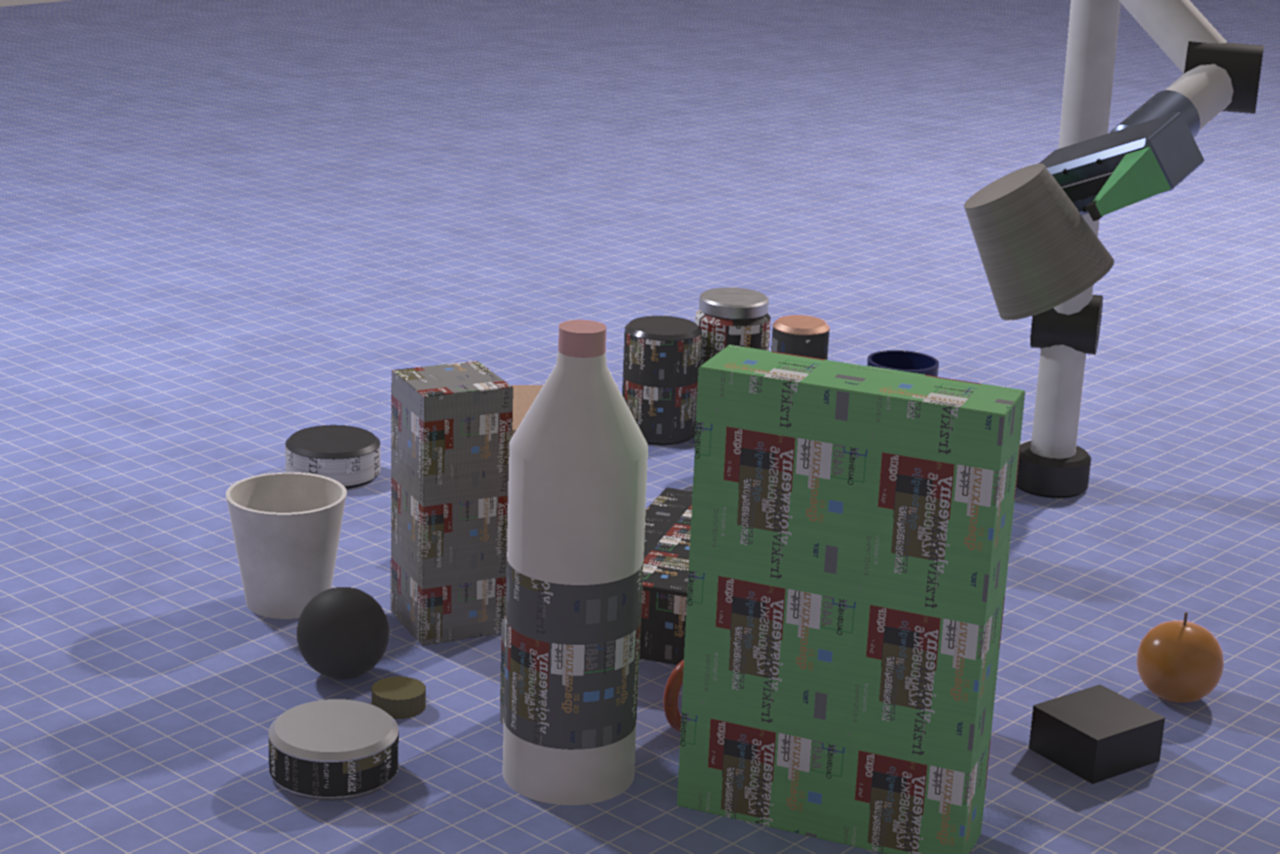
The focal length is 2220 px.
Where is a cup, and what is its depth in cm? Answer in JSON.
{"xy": [285, 541], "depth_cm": 166.9}
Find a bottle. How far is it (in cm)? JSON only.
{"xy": [574, 582], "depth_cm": 138.9}
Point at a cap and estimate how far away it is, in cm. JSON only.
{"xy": [399, 696], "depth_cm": 154.7}
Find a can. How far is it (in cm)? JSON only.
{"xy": [335, 454], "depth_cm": 195.7}
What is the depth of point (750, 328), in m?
2.125
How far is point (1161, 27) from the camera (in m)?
1.771
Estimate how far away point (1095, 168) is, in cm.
164.3
